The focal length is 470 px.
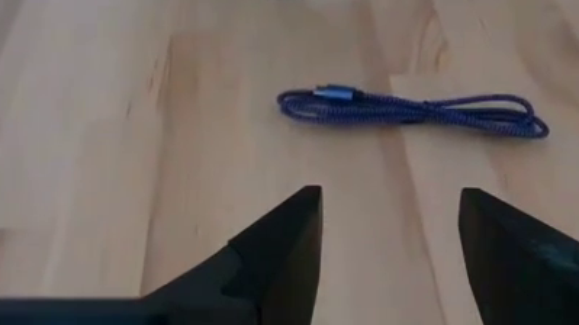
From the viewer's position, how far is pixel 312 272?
0.313 feet

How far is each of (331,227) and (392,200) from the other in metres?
0.036

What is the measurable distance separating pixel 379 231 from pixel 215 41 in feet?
0.579

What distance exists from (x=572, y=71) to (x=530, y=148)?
7.5 centimetres

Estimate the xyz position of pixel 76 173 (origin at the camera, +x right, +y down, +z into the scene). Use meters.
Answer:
(-0.117, 0.005, 0.281)

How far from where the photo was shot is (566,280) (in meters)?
0.061

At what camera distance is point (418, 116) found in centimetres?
27.3

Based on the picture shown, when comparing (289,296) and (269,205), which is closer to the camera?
(289,296)

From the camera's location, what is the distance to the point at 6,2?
0.370 m

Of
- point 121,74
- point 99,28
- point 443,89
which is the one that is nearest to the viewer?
point 443,89

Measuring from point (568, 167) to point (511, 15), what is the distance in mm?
132

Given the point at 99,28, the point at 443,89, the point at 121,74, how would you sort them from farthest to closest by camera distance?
the point at 99,28 → the point at 121,74 → the point at 443,89

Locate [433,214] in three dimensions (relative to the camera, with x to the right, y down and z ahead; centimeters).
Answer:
(7.7, 2.8, 24.6)

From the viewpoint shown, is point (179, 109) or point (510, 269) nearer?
point (510, 269)

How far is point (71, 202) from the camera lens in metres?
0.271

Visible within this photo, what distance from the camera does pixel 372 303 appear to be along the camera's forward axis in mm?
225

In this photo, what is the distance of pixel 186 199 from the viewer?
0.265 metres

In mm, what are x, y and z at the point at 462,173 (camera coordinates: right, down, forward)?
(98, 6, 257)

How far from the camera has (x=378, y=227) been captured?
245mm

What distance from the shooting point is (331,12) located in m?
0.338

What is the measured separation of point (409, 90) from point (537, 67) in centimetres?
9.1

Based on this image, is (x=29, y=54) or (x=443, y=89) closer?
(x=443, y=89)

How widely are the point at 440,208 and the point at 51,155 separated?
222 millimetres
